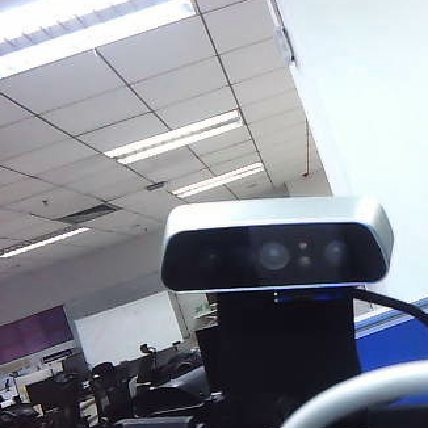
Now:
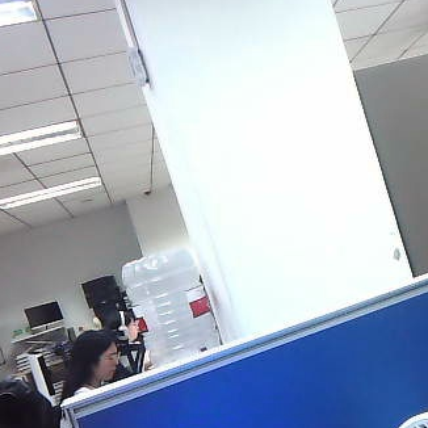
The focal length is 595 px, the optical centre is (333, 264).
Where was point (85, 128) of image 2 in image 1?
[246, 116]
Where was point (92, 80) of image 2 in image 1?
[248, 69]
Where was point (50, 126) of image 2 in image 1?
[215, 117]
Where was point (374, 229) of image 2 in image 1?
out of view
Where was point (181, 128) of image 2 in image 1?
[327, 102]
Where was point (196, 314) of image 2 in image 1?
hidden
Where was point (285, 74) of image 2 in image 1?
out of view
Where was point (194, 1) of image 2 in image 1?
out of view
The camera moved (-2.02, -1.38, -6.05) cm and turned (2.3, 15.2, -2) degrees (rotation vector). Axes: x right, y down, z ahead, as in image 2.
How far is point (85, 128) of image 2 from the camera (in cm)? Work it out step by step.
Match in image 1: (246, 116)
Lens distortion: small
With the camera's turn undone = (246, 116) rotated by (-2.3, -15.2, 2) degrees = (81, 125)
Disparity in x = 81 - 85 = -4 px, too small to triangulate
Depth ≈ 452.7 cm
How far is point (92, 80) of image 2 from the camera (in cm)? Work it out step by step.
Match in image 1: (248, 69)
Lens distortion: small
With the camera's turn undone = (248, 69) rotated by (-2.3, -15.2, 2) degrees = (86, 76)
Disparity in x = 86 - 92 = -6 px, too small to triangulate
Depth ≈ 384.0 cm
